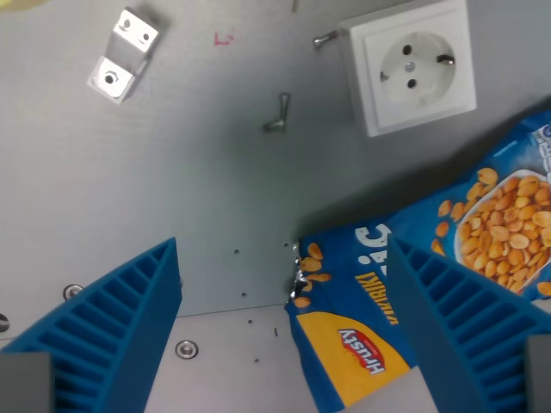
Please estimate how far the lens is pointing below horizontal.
68 degrees

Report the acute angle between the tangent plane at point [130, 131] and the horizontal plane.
0 degrees

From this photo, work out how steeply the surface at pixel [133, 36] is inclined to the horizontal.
8 degrees

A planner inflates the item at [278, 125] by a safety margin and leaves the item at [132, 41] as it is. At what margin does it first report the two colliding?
7.9 cm

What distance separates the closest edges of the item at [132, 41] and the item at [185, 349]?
18.7 cm

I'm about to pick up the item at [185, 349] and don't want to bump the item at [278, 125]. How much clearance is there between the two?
17.4 cm

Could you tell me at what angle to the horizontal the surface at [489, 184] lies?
24 degrees

